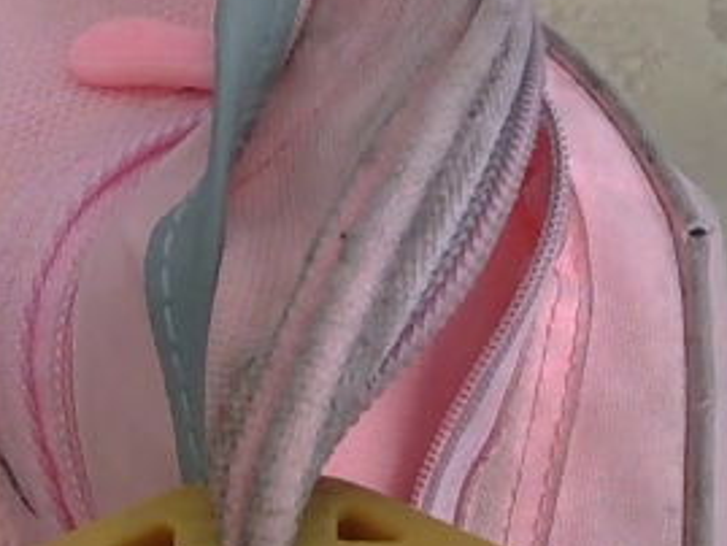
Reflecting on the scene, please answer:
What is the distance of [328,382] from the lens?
6.7 cm

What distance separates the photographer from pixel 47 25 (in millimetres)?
191

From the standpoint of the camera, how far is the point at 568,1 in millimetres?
456

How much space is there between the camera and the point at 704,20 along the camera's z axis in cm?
48.2

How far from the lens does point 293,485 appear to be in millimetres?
69
